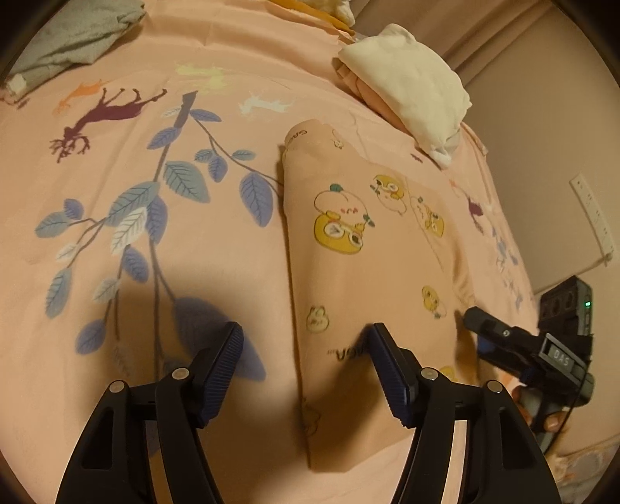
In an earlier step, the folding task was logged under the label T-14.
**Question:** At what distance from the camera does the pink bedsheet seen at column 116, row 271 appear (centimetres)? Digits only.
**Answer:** 9.3

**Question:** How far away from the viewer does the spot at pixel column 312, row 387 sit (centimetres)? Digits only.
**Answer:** 10.9

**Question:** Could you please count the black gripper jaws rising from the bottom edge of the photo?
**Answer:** There are two black gripper jaws at the bottom edge.

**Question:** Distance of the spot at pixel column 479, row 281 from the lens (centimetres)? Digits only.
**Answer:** 27.2

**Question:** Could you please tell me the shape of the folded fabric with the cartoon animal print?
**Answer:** It is folded into a long, roughly rectangular shape.

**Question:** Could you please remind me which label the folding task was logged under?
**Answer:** The folding task was logged under the label T-14.

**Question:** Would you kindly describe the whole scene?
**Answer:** A bed is covered with a pink sheet printed with leafy branches and deer, and a folded piece of fabric with cartoon animals lies on it. A greyish cloth and a bundled cream-coloured cloth or cushion sit towards the far side of the bed. Black gripper jaws are in the foreground, and another black device is held at the right.

